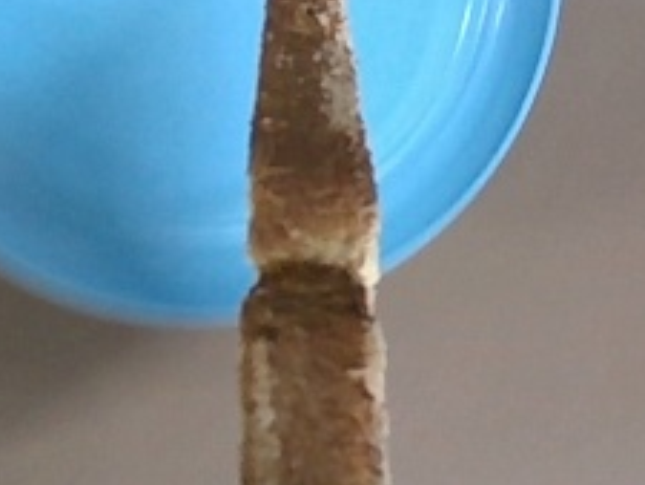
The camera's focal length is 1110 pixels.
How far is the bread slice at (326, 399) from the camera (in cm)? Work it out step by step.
Actual size: about 1.5 cm
Opposite edges: (242, 401), (385, 398)
Size in the image = sqrt((385 - 242)^2 + (401 - 398)^2) = 143 px
Depth = focal length * actual size / size in the image = 1110 * 1.5 / 143 = 11.6 cm
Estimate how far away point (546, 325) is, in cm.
40.6
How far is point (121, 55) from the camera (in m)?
0.312
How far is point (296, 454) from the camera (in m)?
0.113
